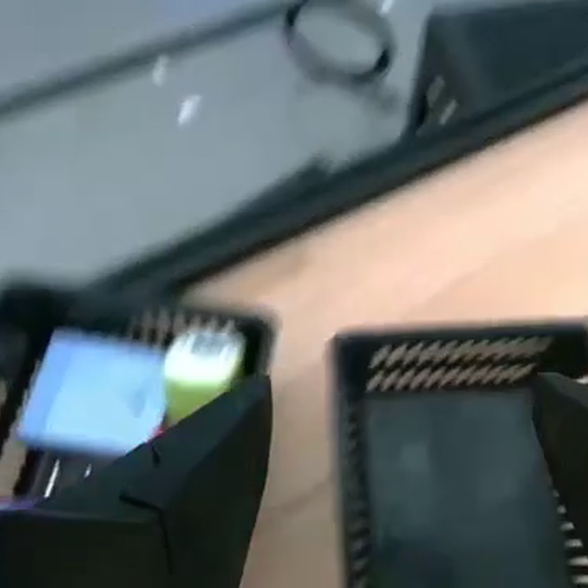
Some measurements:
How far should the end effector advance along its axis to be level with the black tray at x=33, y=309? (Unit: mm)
Approx. 99 mm.
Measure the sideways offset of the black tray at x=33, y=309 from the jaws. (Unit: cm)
About 13.7 cm left.
